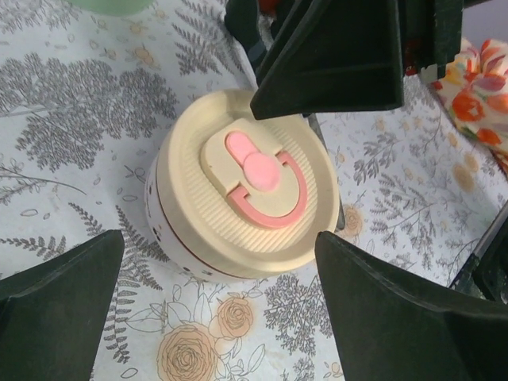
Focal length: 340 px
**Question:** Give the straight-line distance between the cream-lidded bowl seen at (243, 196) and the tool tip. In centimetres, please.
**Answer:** 4.6 centimetres

